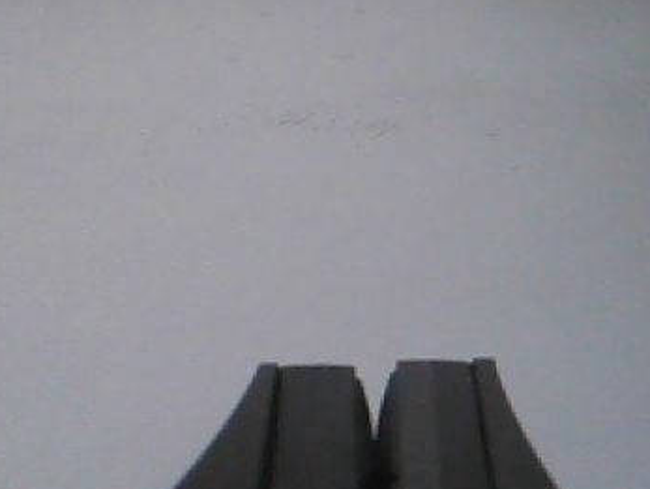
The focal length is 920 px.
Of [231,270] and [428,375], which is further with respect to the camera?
[231,270]

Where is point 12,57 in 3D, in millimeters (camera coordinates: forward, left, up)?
(2986, 1001, 602)

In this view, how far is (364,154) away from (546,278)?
25.61 inches

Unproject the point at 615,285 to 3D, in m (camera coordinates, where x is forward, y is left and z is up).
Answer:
(1.618, -0.513, -0.073)

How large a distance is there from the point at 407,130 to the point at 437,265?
616 mm

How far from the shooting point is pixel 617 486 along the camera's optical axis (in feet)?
4.054

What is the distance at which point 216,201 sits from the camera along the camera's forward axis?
6.627 feet

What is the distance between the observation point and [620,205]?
1.852 m

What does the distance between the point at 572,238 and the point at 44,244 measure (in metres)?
1.066

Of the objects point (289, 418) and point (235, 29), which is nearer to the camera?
point (289, 418)

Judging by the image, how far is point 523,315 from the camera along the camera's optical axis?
5.145 ft

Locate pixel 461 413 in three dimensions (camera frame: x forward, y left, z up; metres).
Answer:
(0.134, -0.020, -0.024)

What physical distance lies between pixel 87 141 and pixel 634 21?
1.658 m

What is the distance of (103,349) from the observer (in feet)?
5.255

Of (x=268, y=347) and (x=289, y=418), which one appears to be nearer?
(x=289, y=418)

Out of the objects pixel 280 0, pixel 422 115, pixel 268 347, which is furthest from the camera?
pixel 280 0

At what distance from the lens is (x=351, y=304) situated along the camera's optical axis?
1.644 metres

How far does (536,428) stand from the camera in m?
1.304

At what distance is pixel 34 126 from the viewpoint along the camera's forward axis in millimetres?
2469

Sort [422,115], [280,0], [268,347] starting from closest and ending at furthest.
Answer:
[268,347], [422,115], [280,0]

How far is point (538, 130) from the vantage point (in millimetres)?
2182

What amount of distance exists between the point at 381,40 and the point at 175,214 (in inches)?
44.50

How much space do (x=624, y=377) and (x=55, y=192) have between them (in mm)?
1335
